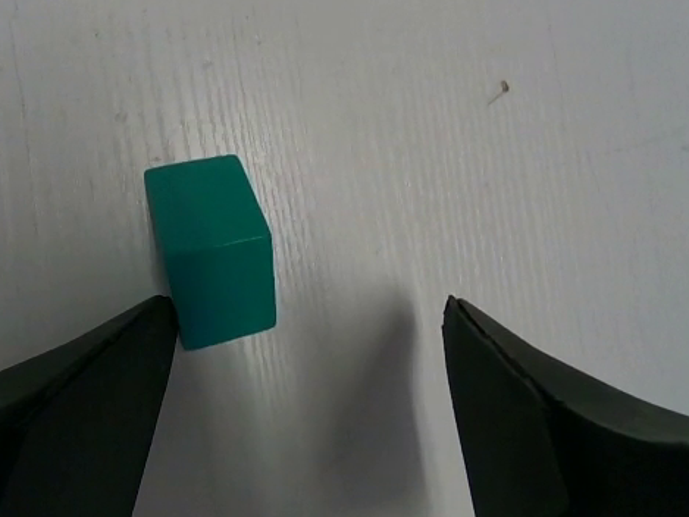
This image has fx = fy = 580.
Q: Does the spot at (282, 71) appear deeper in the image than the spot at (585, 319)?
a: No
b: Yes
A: a
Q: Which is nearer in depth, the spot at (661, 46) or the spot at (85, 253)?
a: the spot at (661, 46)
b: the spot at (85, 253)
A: b
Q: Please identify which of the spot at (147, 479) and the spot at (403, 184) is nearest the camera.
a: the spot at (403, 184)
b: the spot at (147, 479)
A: b
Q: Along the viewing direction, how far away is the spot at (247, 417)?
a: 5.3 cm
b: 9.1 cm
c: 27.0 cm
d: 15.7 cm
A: d
